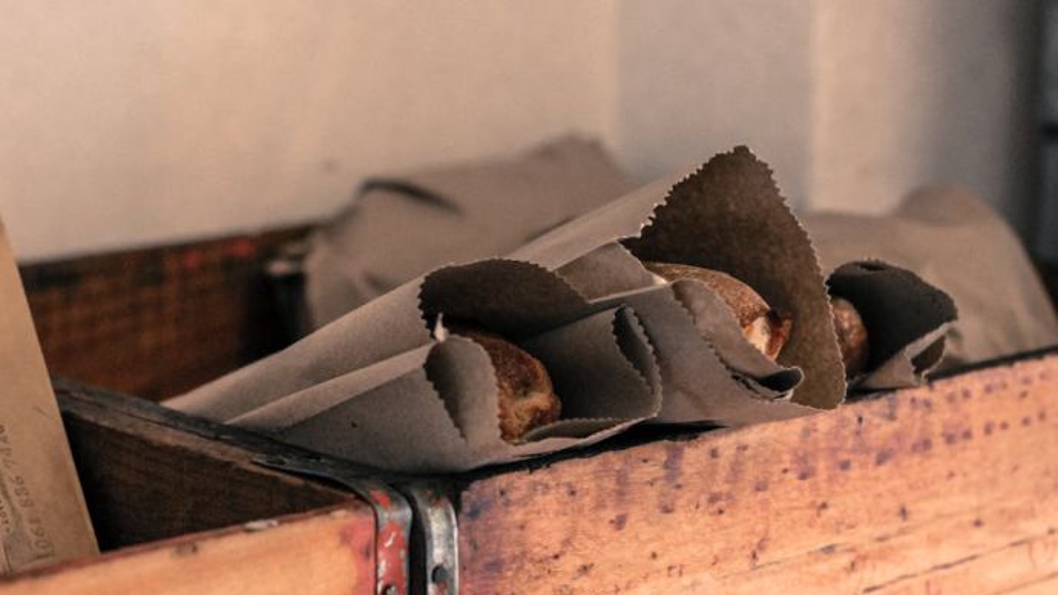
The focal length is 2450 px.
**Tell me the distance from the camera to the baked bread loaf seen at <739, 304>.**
about 1.34 metres

